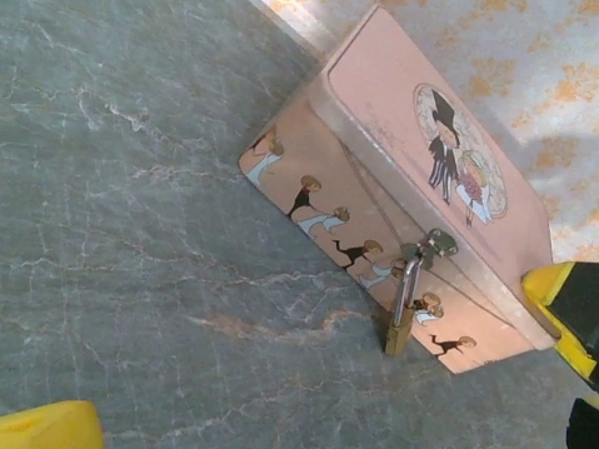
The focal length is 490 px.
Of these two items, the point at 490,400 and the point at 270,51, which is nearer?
the point at 490,400

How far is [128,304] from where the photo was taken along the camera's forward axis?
225 mm

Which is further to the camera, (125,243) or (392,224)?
(392,224)

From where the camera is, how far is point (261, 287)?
0.284 m

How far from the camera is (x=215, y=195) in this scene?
0.973ft

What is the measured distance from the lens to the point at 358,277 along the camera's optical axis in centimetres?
34.2

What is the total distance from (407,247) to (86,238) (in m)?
0.186

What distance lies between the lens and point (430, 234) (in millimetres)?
297

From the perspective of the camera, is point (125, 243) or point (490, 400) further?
point (490, 400)

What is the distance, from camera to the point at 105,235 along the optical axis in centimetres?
23.4

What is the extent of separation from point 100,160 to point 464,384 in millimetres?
307

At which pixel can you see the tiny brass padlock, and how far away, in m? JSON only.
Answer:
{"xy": [400, 332], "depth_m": 0.326}

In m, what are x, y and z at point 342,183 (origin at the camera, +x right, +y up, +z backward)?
(0.026, 0.025, -0.299)

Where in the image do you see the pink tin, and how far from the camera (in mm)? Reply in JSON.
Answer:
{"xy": [400, 208], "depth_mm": 297}

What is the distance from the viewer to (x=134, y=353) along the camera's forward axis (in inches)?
8.49

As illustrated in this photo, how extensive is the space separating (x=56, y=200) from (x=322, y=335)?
0.162 m

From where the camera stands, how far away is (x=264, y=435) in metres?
0.238

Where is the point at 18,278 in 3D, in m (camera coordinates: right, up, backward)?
(-0.111, -0.021, -0.199)

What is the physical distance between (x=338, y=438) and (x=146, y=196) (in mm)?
167
